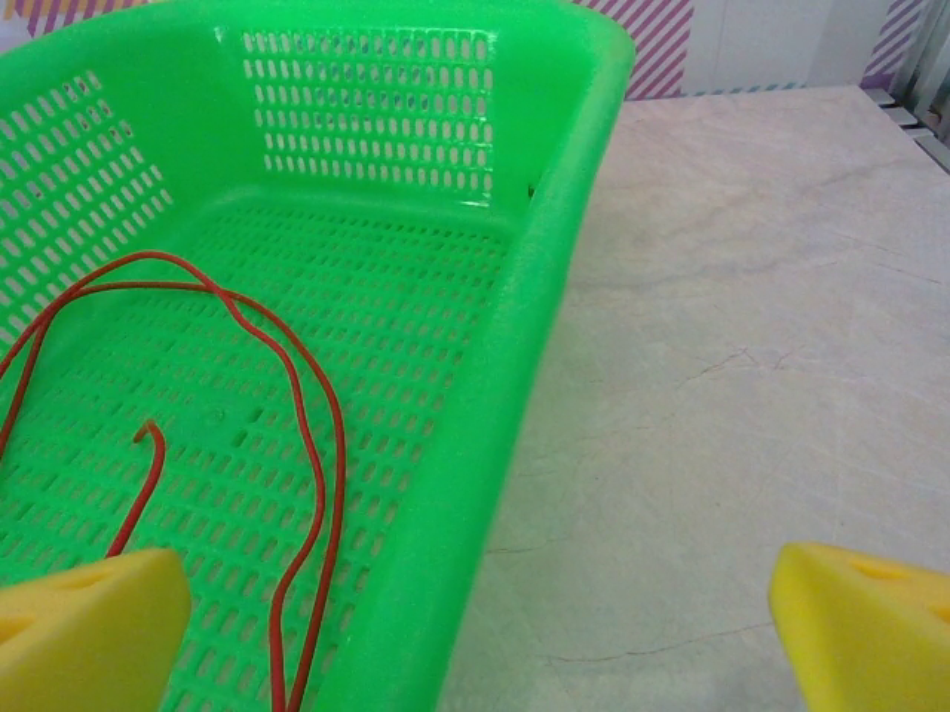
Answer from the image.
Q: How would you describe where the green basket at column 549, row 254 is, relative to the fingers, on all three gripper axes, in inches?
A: right: 0.7, up: 1.2, forward: 2.9
